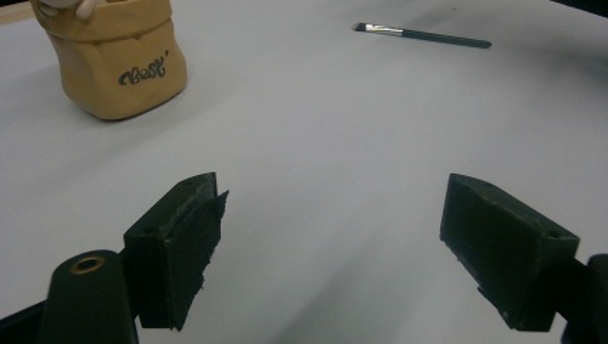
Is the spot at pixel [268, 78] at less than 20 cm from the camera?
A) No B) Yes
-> A)
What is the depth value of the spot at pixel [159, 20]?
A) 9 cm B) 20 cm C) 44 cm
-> B)
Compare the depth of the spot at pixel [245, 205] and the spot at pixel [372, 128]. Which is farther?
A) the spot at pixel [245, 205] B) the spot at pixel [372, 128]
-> B)
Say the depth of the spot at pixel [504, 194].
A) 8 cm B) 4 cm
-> A)
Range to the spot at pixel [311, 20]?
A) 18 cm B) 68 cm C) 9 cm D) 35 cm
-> D)
